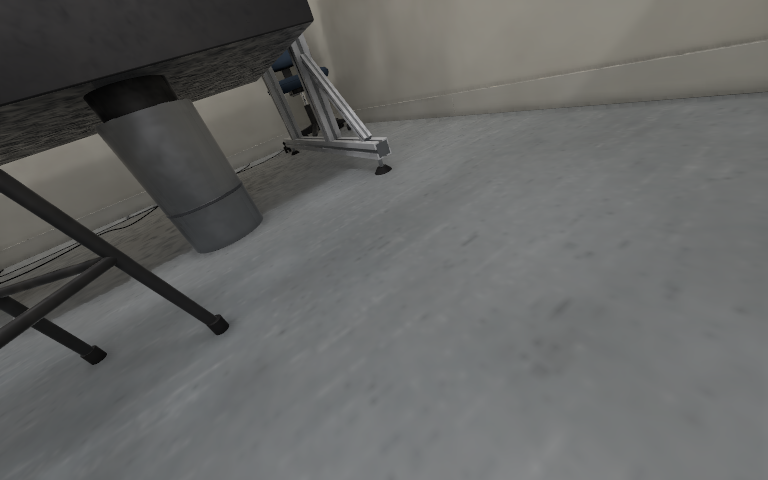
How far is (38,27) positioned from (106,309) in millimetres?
676

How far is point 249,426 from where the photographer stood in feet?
1.139

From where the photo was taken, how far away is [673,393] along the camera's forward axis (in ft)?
0.808

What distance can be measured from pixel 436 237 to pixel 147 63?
31.01 inches

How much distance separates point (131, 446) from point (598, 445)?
56.4 cm

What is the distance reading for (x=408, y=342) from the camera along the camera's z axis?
0.377m

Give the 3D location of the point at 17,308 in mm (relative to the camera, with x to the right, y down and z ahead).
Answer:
(-629, 118, 467)

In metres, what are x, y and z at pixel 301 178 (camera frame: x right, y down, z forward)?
(-0.410, -0.306, 1.351)

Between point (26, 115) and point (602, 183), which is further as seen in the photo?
point (26, 115)

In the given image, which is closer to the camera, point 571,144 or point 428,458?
point 428,458

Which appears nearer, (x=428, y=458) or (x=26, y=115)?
(x=428, y=458)

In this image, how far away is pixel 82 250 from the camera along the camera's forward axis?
154.8cm

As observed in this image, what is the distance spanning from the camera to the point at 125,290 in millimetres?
853

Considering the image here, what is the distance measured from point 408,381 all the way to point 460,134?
3.428 feet

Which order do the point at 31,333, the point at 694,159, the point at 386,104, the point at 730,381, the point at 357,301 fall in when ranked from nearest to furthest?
the point at 730,381, the point at 357,301, the point at 694,159, the point at 31,333, the point at 386,104

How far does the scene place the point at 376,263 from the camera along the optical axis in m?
0.556

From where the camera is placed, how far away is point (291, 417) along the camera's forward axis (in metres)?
0.340

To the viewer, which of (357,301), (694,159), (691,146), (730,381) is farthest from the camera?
(691,146)

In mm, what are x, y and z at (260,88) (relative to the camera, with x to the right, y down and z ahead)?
(-1042, -1278, 2293)

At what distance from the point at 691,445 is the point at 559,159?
24.50 inches

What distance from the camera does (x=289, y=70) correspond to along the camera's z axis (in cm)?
222.1

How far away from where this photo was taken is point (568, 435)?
245mm

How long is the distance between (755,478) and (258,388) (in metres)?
0.489
